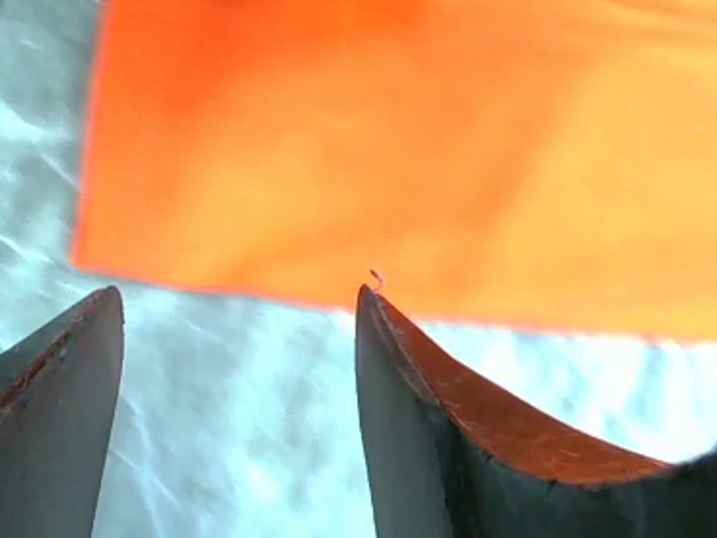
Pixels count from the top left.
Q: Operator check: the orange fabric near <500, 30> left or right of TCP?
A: Right
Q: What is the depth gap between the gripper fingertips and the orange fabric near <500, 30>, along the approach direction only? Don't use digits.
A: Four inches
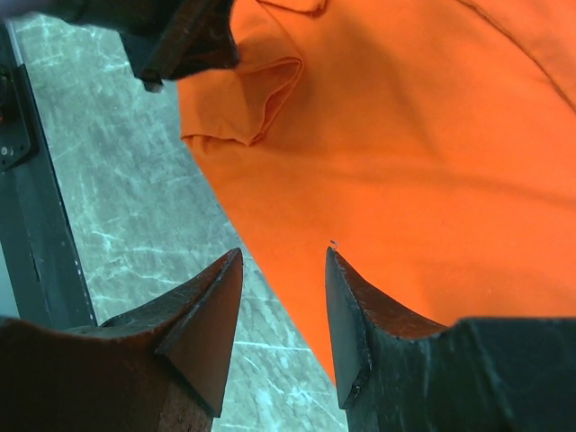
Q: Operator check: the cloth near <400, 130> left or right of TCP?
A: Right
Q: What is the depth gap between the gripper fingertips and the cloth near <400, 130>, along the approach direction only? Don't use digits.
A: Five inches
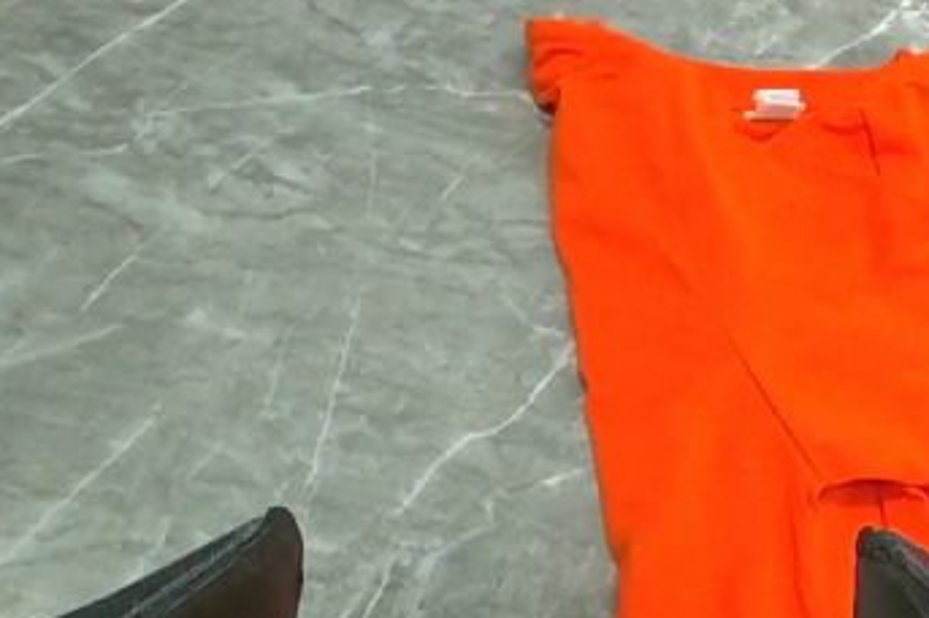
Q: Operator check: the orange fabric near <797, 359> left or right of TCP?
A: Right
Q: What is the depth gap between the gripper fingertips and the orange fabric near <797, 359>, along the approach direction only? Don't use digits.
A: Nine inches
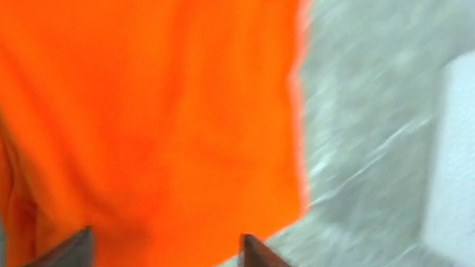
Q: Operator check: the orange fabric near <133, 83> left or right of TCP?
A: Left
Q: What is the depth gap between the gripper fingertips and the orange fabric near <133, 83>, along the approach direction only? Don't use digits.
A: Five inches
